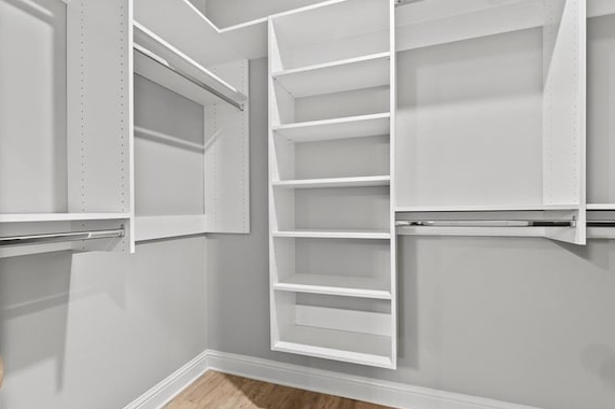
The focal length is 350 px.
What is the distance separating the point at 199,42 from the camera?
210cm

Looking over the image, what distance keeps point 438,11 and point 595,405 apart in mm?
2058

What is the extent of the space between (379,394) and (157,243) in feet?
5.06

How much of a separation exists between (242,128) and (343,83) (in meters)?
0.73

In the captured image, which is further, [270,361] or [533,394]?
[270,361]

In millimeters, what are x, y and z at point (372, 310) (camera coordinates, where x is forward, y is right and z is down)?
(2017, 370, 612)

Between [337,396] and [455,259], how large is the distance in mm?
1052

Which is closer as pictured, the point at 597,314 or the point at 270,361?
the point at 597,314

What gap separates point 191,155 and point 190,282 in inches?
32.8

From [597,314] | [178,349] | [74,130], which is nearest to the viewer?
[74,130]

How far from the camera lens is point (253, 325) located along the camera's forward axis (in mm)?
2282

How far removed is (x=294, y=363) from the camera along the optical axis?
7.10ft

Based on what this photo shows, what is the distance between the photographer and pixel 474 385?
1.85 m

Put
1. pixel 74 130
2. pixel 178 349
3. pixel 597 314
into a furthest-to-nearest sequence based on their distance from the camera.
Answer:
pixel 178 349 > pixel 597 314 > pixel 74 130

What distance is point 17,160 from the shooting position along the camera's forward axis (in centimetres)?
126

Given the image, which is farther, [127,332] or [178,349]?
[178,349]

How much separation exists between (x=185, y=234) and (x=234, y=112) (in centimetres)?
86

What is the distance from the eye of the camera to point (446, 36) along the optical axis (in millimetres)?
1898

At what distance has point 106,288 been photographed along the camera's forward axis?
1630 millimetres

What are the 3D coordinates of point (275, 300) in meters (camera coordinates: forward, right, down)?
(1.87, -0.18, 0.52)

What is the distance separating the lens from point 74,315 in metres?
1.47

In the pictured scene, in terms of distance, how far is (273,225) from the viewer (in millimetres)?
1870

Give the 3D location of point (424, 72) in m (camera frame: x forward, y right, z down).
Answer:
(1.96, 0.64, -0.73)
